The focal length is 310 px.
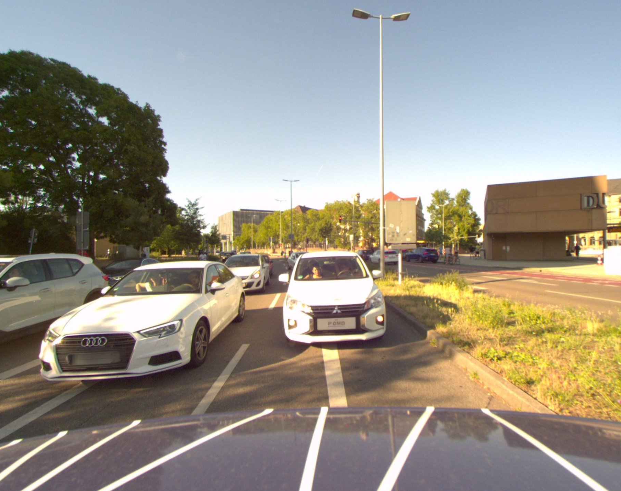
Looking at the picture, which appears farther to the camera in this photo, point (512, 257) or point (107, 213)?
point (512, 257)

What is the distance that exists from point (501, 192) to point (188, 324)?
108 ft

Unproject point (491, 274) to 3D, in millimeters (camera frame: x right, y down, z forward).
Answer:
(10810, 1726, 18043)

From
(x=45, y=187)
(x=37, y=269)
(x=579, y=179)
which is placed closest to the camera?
(x=37, y=269)

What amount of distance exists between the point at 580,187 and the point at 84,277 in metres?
35.2

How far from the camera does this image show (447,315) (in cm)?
698

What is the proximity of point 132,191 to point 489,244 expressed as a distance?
3597cm

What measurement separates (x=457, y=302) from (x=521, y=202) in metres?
26.1

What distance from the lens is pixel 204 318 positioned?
15.3ft

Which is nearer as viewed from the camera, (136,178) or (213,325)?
(213,325)

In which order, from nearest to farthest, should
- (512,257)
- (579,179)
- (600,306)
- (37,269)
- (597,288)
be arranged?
(37,269) → (600,306) → (597,288) → (579,179) → (512,257)

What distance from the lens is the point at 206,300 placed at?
4.88 metres

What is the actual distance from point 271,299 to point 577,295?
10.2 meters

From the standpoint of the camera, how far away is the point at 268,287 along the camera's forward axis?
13971mm

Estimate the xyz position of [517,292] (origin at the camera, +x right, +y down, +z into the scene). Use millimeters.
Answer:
(7590, 1723, 10988)

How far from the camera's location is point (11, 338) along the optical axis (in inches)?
205

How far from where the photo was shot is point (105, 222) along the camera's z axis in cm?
2839

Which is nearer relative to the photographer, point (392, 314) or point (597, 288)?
point (392, 314)

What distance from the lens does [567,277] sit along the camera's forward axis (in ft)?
50.4

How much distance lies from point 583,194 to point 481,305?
2718 cm

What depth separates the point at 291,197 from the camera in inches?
1914

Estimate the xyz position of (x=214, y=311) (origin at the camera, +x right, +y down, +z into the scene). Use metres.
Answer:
(-1.52, 1.06, 5.08)

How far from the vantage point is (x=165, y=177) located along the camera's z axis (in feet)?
123
